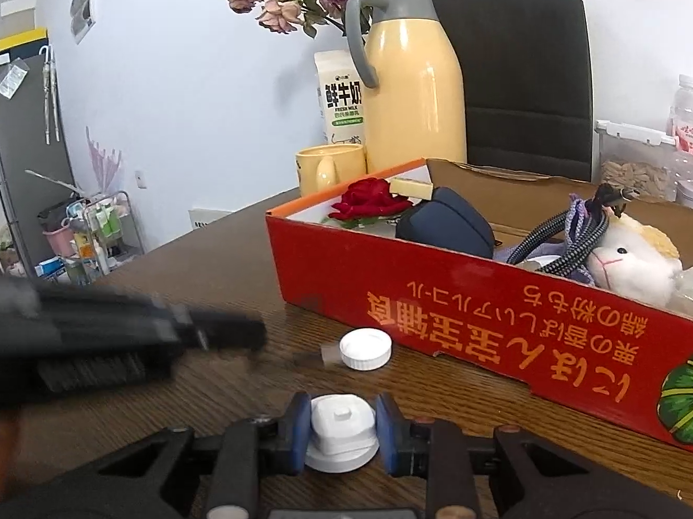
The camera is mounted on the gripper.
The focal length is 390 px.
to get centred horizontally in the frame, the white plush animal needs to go left.
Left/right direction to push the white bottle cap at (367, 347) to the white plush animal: right.
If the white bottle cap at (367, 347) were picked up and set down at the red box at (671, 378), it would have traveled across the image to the right.
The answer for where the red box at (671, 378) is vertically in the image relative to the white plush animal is down.
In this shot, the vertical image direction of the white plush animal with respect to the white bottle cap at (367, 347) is up.
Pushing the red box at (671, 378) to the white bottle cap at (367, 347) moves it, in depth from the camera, farther
